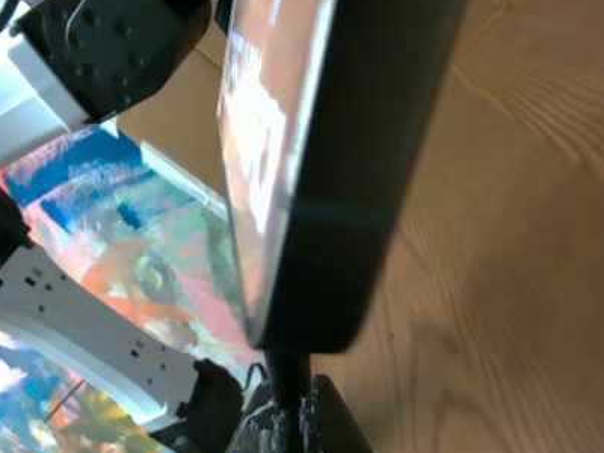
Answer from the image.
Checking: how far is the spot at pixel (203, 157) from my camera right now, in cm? Depth: 94.8 cm.
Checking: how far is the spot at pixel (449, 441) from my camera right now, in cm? Depth: 39.5 cm.
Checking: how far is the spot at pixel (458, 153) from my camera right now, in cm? Depth: 66.2 cm.
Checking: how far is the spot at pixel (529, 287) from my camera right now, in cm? Depth: 42.8 cm.
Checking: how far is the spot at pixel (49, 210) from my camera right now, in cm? Depth: 99.6 cm.
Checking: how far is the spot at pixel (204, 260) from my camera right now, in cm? Depth: 106.3 cm.
